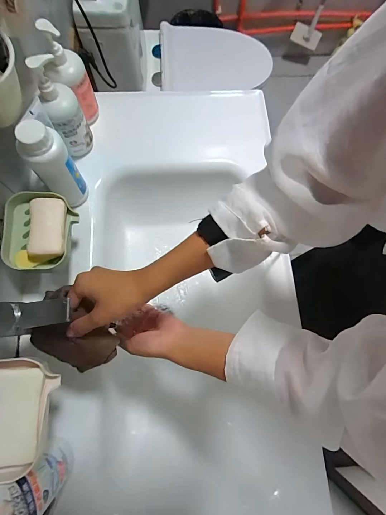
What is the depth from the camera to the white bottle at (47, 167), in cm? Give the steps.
Opposite edges: (20, 122), (85, 201)
Real size across the line of sight ≈ 17.7 cm
Size in the image = √((85 − 20)² + (201 − 122)²) = 102 px
Focal length ≈ 280 px
Depth = focal length × real size / size in the image = 280 × 17.7 / 102 = 48.6 cm
